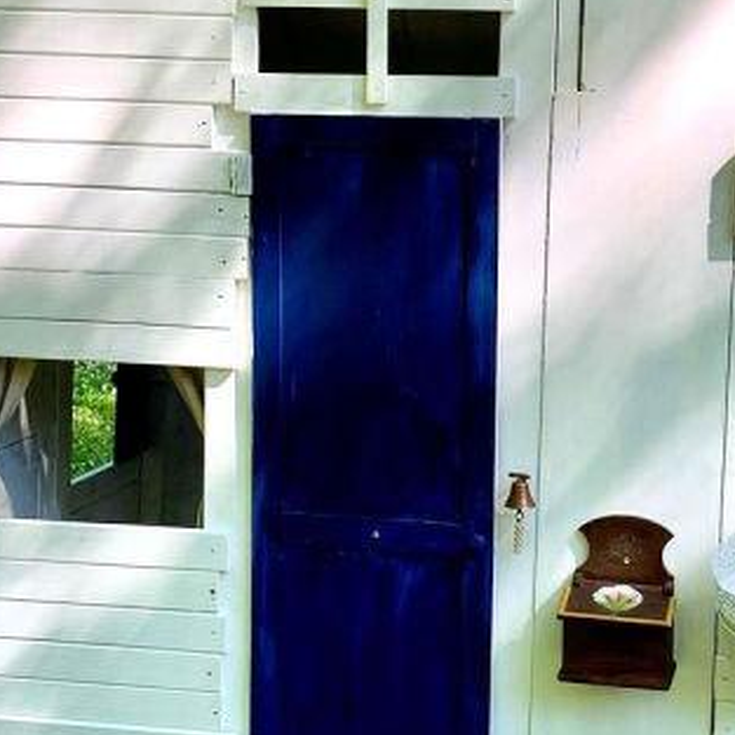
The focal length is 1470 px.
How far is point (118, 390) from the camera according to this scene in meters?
5.44

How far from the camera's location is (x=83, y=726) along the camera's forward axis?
4.14m

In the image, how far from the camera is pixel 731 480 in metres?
3.66

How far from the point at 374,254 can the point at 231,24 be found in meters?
0.69

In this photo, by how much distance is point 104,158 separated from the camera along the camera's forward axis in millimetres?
3886

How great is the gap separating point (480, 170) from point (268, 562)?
1187mm

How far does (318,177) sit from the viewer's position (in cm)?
380

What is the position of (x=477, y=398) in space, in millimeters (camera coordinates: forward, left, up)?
(3761, -285, -77)

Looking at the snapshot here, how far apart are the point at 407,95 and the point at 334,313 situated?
593 millimetres

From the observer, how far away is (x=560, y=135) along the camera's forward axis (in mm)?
3646

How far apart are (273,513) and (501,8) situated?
4.73ft

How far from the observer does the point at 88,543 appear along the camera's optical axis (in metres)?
4.08

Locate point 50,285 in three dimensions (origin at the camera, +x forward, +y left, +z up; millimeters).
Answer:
(3977, 843, 221)

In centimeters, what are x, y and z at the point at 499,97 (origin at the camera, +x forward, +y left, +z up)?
(362, -33, 67)

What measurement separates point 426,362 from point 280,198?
0.57 m

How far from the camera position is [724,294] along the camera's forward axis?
11.8ft

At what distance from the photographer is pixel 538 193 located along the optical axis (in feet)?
12.1

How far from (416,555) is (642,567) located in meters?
0.59
